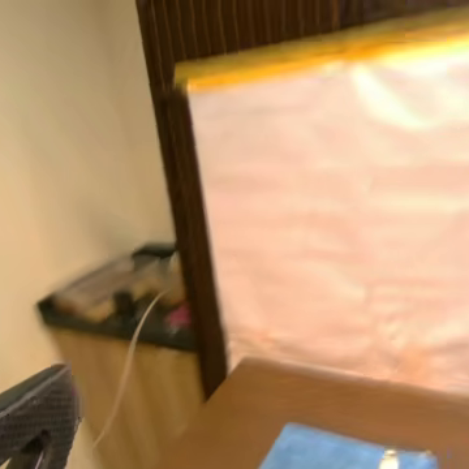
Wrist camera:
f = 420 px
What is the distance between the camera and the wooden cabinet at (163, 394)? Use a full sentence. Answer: The wooden cabinet at (163, 394) sits 132.3 cm from the camera.
